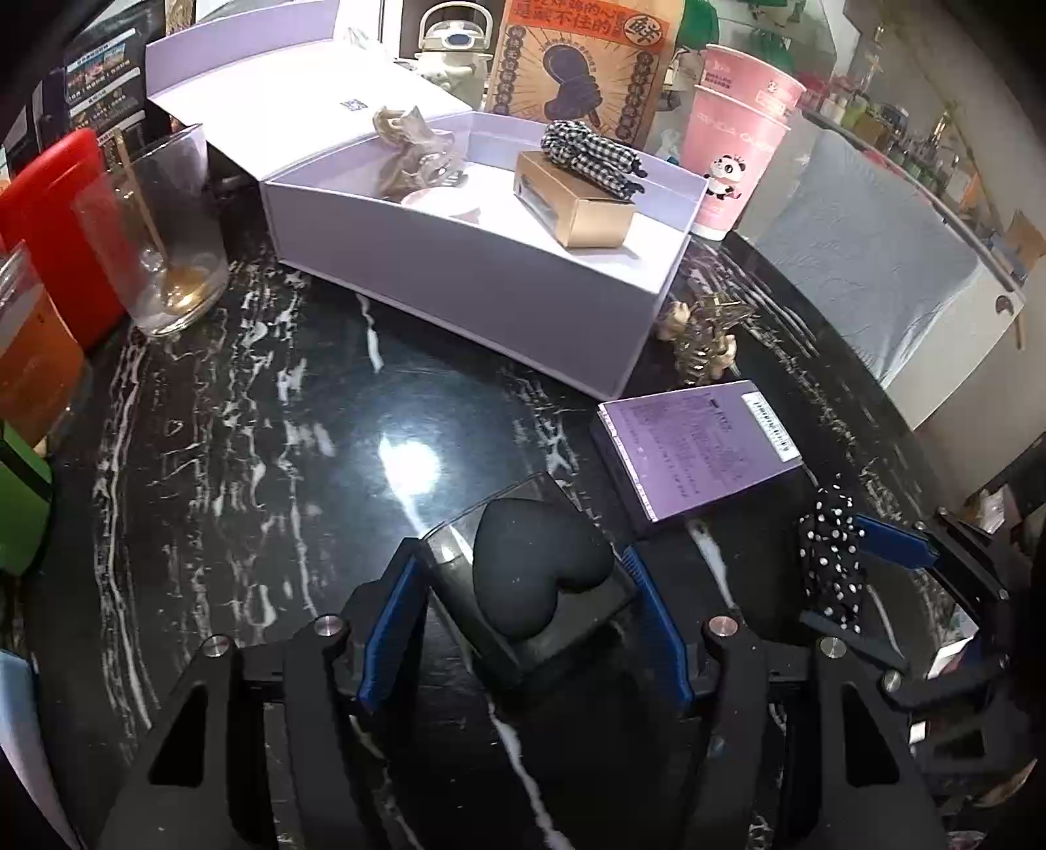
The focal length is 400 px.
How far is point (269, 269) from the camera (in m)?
0.200
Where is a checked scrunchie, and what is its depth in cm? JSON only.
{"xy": [588, 151], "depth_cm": 20.2}
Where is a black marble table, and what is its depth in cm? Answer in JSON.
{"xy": [261, 425], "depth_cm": 14.2}
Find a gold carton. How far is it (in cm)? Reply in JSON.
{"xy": [576, 203], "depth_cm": 20.4}
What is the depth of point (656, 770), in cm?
9.3
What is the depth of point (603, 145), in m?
0.191
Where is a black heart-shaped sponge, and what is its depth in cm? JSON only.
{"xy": [542, 581], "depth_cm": 8.5}
